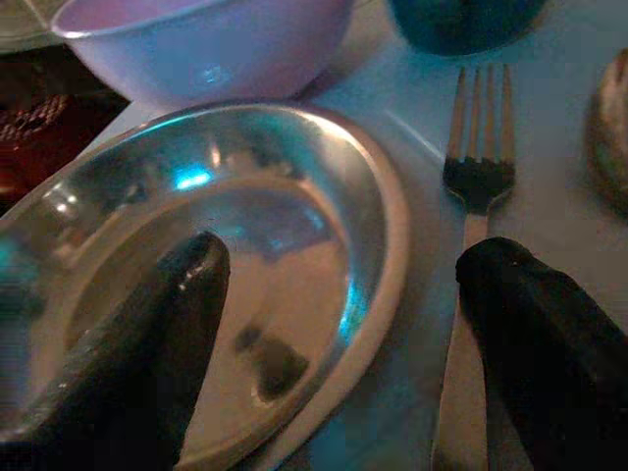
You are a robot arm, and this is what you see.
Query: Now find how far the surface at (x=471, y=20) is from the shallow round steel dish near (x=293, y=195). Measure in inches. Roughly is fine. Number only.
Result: 4
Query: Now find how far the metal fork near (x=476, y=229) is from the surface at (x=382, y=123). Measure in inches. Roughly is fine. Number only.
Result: 3
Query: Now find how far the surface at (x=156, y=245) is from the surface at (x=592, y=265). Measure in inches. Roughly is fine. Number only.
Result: 6
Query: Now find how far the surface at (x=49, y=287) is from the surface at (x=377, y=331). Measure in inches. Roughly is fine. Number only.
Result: 5
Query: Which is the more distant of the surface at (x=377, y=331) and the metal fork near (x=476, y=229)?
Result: metal fork near (x=476, y=229)
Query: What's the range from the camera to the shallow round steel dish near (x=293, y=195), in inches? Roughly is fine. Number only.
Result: 6
